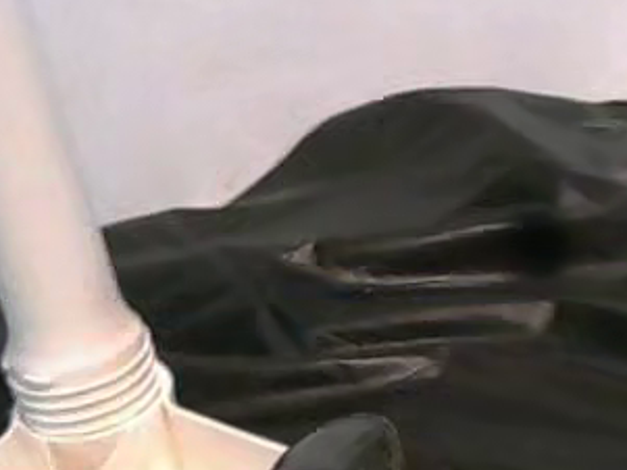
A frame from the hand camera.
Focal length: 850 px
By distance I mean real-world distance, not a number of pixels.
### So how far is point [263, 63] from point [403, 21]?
approx. 11.0 centimetres

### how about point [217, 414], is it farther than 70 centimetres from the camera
nope

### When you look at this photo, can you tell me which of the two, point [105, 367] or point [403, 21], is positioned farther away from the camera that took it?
point [403, 21]

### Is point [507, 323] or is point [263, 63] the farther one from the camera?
point [263, 63]

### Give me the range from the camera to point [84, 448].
approx. 27.7 centimetres

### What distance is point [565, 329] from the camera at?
approx. 37.1 centimetres

